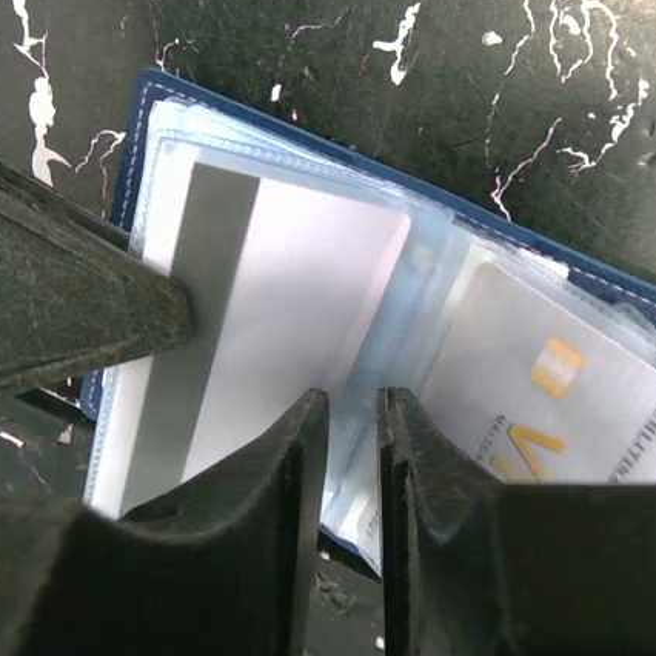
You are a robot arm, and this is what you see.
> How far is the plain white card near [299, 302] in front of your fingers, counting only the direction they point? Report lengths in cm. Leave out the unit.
0.5
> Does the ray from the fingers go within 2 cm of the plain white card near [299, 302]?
No.
